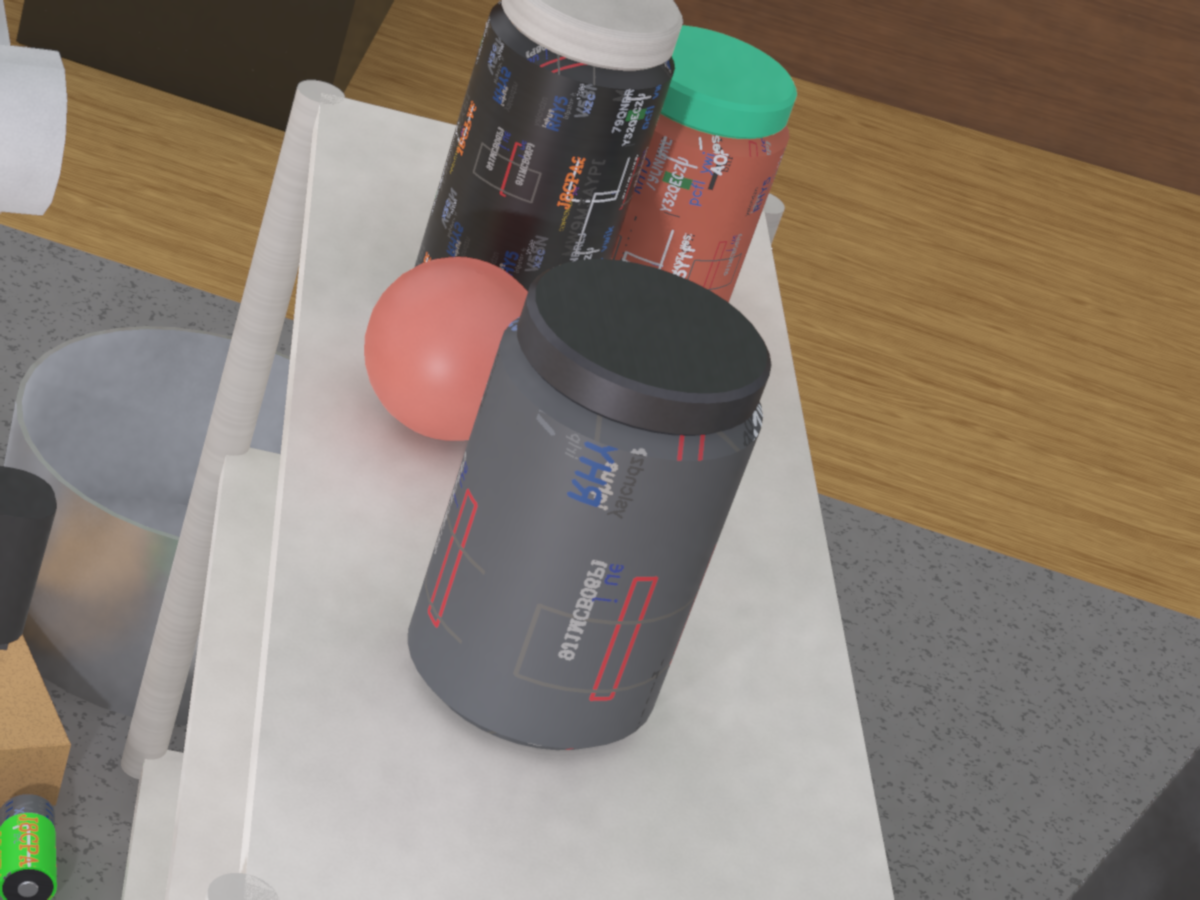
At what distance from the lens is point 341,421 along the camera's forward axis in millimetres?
1000

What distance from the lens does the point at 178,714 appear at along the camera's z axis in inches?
56.58

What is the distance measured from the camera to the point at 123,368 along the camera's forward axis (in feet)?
5.026

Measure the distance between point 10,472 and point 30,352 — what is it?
2.155ft

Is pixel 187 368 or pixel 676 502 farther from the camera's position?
pixel 187 368

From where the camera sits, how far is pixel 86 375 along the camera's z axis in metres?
1.517

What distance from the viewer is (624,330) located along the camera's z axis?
82.9 centimetres

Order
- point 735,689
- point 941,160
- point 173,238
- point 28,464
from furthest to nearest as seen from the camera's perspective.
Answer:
point 941,160 → point 173,238 → point 28,464 → point 735,689

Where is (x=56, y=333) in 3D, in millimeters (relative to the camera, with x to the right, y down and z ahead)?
(-329, -70, 1711)

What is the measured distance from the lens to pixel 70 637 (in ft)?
4.663

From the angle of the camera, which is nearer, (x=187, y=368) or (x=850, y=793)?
(x=850, y=793)

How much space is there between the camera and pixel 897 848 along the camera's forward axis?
153.0 cm

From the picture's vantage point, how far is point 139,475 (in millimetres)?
1579

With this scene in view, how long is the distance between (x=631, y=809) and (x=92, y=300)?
3.174 feet

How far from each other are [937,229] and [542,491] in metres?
2.941

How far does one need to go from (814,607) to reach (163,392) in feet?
2.138

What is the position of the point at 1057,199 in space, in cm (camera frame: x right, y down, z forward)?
(63.2, -34.6, 390.9)

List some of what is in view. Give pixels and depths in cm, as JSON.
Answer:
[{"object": "battery", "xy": [27, 849], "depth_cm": 129.6}, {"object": "ball", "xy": [439, 342], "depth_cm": 96.8}]
